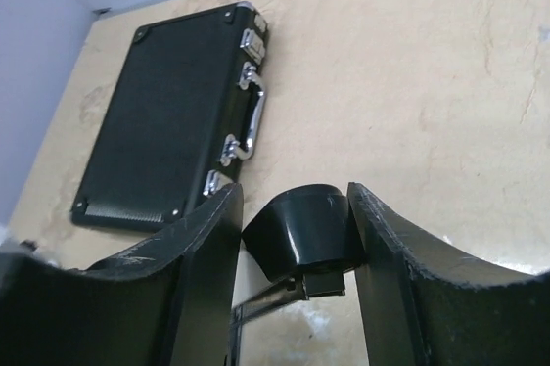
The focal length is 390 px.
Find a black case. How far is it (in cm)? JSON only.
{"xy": [178, 130], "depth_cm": 43.8}
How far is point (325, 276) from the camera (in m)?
0.121
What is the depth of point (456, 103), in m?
0.368
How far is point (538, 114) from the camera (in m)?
0.330
